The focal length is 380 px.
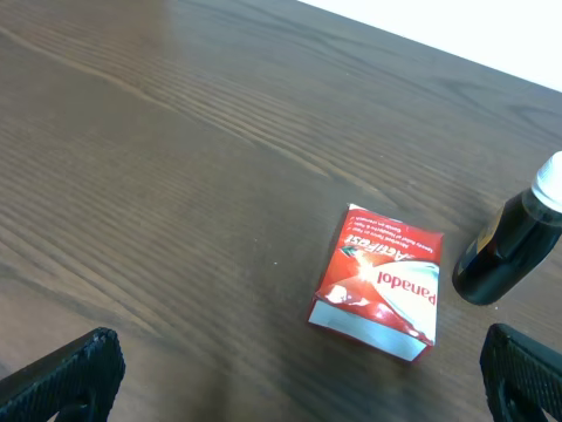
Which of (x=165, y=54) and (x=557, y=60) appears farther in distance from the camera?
(x=557, y=60)

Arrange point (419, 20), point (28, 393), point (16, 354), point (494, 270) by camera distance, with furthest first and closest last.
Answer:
point (419, 20), point (494, 270), point (16, 354), point (28, 393)

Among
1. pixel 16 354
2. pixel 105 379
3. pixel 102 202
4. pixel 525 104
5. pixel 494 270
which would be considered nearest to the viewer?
pixel 105 379

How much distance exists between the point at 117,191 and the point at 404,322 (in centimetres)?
22.2

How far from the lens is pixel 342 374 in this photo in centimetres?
21.9

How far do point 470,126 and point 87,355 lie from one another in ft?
1.433

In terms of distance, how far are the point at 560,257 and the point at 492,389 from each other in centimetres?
27.9

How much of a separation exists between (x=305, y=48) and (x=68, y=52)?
0.887 feet

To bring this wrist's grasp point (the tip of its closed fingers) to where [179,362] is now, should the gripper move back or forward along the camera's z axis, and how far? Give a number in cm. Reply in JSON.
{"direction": "forward", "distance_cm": 11.9}

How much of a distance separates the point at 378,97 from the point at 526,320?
0.900 feet

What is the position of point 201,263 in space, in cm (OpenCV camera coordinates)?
(-5.3, 3.5, 25.8)

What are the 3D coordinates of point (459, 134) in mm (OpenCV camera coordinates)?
(193, -83, 402)

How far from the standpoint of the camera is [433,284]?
0.228 meters

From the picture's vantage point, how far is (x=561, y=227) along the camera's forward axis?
209 mm

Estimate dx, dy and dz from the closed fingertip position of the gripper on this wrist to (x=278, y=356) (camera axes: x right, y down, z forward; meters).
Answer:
(-0.004, 0.051, 0.127)

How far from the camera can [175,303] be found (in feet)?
0.777

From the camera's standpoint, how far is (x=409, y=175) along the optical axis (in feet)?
1.138

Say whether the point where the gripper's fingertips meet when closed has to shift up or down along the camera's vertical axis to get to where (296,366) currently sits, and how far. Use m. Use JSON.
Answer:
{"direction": "down", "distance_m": 0.056}

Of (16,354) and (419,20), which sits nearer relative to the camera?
(16,354)

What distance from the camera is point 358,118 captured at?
396mm

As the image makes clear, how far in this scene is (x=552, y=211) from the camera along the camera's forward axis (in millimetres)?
202

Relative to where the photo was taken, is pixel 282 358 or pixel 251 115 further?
pixel 251 115

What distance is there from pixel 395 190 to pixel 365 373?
16.4cm

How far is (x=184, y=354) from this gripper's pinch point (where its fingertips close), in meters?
0.143

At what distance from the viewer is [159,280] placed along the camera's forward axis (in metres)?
0.246

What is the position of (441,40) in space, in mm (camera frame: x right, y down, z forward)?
(231, -245, 536)

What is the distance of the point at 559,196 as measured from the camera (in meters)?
0.194
